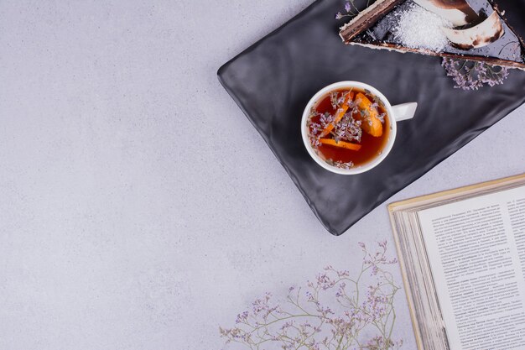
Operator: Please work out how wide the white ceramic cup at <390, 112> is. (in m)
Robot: 0.085 m
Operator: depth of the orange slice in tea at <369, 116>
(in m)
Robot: 0.658 m
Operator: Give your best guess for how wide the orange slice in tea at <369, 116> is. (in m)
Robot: 0.018 m
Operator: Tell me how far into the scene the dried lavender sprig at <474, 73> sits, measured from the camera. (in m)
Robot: 0.686 m
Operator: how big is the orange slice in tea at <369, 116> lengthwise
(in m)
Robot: 0.045 m
